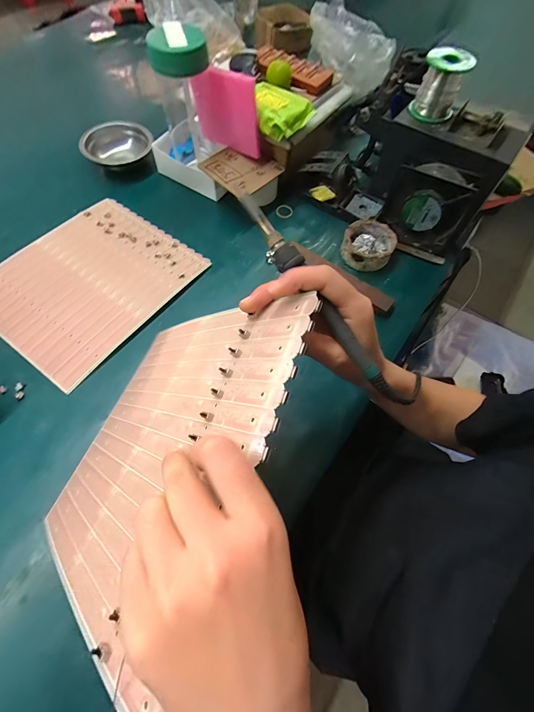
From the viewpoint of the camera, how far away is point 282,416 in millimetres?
396

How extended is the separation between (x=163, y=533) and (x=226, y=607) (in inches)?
1.56

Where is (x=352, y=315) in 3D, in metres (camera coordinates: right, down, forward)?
(0.065, -0.031, 0.228)

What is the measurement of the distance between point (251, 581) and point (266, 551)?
0.011m

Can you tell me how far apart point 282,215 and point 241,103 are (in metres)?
0.178

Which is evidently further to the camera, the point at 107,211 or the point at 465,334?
the point at 465,334

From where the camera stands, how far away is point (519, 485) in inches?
8.90

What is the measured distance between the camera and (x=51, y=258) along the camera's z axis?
48.6 centimetres

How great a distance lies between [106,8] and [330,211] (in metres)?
1.172

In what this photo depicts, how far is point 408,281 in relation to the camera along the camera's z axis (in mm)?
594

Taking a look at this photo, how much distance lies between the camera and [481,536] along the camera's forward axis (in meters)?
0.231

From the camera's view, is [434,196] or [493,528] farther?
[434,196]

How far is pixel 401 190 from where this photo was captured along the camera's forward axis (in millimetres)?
486

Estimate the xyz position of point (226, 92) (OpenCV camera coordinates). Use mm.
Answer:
(-64, -419, 483)

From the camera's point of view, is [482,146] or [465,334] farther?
[465,334]

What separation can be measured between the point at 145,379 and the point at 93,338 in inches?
5.63

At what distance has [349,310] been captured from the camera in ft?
0.743

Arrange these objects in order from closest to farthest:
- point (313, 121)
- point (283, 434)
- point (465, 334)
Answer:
point (283, 434) → point (313, 121) → point (465, 334)

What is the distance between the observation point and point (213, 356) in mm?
259

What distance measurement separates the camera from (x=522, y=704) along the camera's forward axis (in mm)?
164

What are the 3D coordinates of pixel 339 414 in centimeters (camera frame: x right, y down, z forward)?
(9.5, 7.6, 39.4)

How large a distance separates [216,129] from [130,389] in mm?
493

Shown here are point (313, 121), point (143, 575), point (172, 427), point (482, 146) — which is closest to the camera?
point (143, 575)
